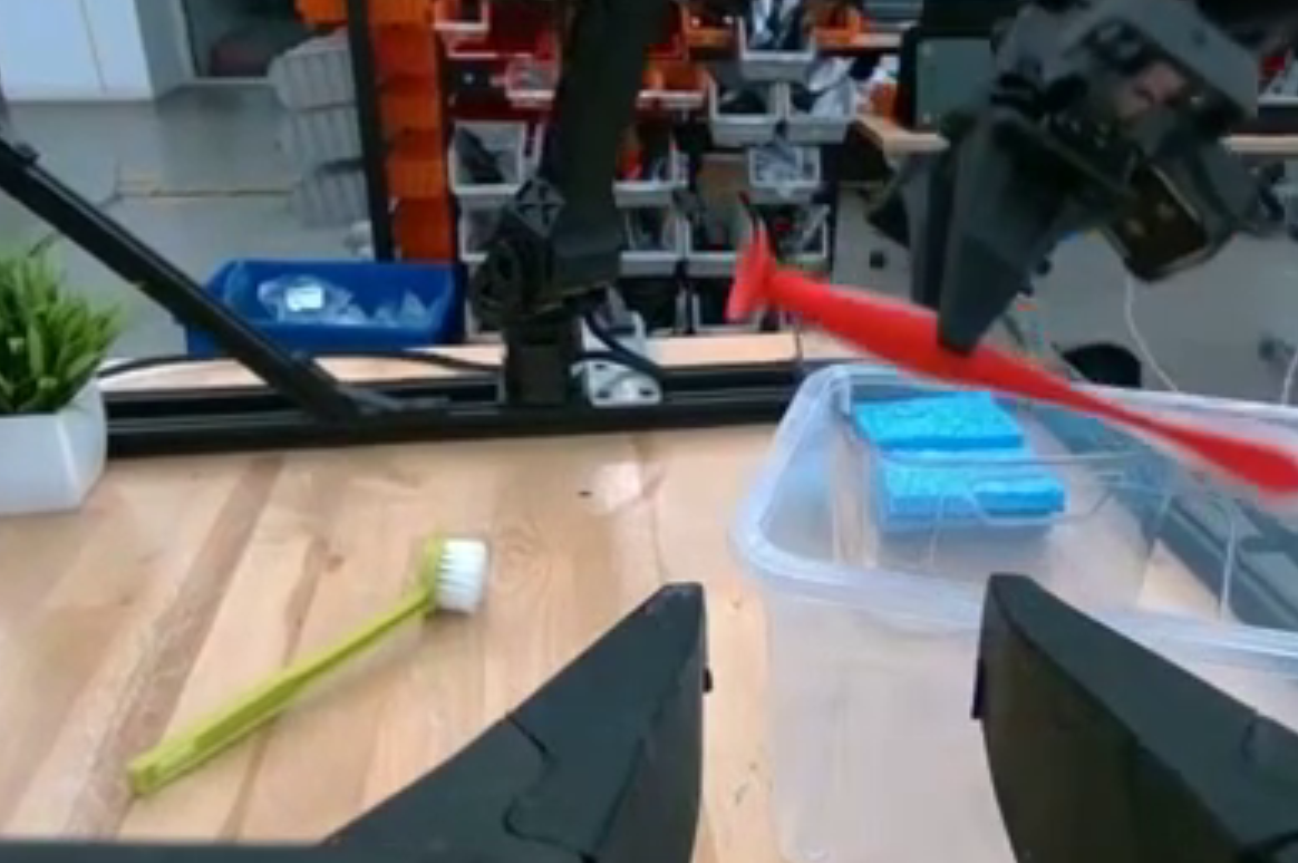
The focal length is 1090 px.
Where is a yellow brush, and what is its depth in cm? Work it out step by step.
Location: (449, 580)
Edge pixels: (173, 781), (485, 551)
Span in the image = sqrt((485 - 173)**2 + (781 - 551)**2) = 388 px
Physical span ~ 18.3 cm
Depth = focal length * physical span / span in the image = 1090 * 18.3 / 388 = 51.4 cm
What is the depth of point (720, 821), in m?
0.44
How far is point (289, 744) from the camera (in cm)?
47.8
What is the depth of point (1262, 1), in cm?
37.7
